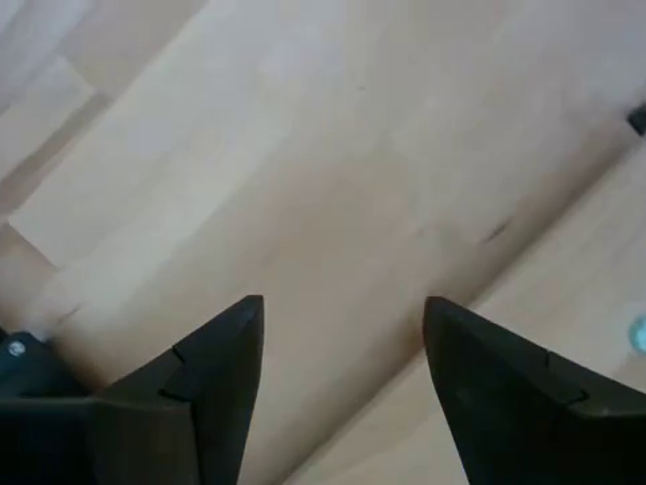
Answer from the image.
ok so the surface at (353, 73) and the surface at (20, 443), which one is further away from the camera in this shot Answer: surface at (353, 73)
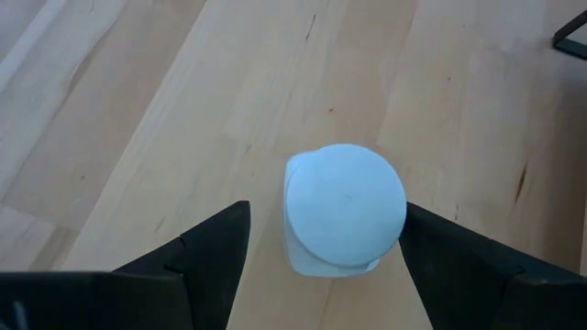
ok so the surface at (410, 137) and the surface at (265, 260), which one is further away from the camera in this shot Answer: surface at (410, 137)
